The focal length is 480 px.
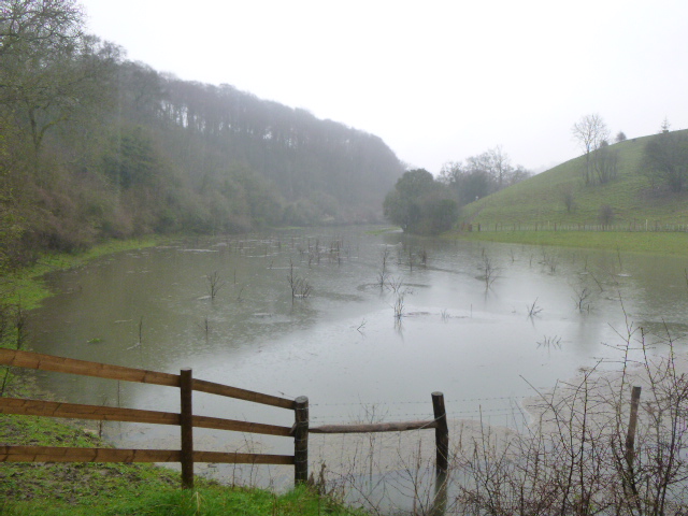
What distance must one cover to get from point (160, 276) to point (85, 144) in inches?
469

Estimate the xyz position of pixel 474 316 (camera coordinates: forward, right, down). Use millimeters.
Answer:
(13344, 3647, 1636)

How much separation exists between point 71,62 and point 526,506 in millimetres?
24015

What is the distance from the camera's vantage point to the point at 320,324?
1238 cm

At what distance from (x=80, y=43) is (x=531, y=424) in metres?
20.9

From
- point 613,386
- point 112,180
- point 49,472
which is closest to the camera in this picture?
point 49,472

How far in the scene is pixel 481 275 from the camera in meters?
21.2

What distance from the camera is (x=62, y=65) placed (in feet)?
64.9

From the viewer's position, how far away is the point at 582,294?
15.5m

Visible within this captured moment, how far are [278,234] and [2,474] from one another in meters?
50.2

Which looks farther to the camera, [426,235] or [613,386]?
[426,235]

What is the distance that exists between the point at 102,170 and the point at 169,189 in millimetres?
8543

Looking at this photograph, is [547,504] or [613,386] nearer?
[547,504]

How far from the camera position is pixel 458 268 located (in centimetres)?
2406

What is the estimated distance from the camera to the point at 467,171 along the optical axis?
77625 mm

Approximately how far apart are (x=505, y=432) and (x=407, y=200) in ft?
160

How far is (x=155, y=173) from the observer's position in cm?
4103

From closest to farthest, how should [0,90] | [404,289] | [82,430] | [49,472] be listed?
[49,472] → [82,430] → [0,90] → [404,289]

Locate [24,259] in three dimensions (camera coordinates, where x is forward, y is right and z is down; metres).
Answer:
(16.02, -10.72, 0.05)

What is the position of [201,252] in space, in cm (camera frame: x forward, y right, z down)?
(3091, -921, -38)

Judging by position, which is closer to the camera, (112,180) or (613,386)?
(613,386)

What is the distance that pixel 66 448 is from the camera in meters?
2.84

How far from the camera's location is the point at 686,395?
3207 mm
